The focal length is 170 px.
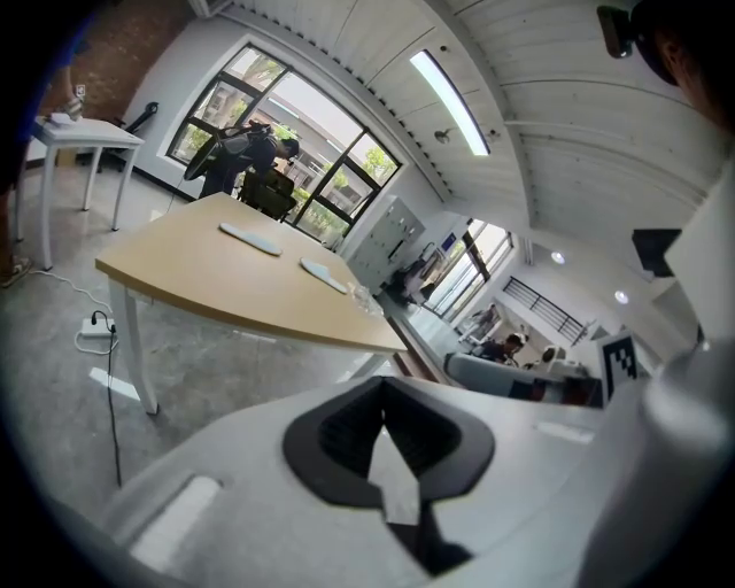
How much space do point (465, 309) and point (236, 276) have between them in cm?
725.0

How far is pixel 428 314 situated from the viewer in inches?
207.69

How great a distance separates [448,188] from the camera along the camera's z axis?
3065 millimetres

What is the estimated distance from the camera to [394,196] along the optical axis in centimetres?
253.1

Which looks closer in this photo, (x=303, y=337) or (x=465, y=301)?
(x=303, y=337)

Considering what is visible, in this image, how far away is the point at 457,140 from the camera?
1747mm

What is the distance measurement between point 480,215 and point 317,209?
2.89 metres

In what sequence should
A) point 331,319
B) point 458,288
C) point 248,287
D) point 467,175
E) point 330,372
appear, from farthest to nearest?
point 458,288 → point 467,175 → point 330,372 → point 331,319 → point 248,287

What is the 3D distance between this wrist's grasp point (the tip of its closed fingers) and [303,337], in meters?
0.37

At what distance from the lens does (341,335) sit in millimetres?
507

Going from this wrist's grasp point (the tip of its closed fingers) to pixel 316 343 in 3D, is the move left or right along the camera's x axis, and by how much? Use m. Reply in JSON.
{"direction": "left", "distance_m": 0.175}

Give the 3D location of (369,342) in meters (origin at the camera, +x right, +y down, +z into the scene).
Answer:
(-0.020, 0.179, 0.585)

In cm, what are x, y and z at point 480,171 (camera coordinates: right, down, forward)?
(155.4, -176.8, 199.8)

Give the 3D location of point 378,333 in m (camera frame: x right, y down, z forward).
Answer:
(0.014, 0.171, 0.685)

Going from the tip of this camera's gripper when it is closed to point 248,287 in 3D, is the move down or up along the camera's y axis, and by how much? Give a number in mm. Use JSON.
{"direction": "up", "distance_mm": 63}

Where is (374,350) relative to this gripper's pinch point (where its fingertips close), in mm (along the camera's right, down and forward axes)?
(-8, 172, 521)

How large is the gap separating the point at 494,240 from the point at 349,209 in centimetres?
504.3

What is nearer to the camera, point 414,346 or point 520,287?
point 414,346

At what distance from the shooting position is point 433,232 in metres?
3.63

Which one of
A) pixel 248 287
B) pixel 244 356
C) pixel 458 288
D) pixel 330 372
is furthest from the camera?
pixel 458 288

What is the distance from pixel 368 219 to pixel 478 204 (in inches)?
80.79

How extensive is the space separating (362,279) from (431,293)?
81.58 inches

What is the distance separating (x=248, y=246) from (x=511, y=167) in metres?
2.67

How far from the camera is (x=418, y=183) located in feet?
9.48

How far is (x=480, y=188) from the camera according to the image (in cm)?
234.8

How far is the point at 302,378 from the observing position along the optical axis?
1059 mm

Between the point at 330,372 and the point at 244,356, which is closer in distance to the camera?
the point at 244,356
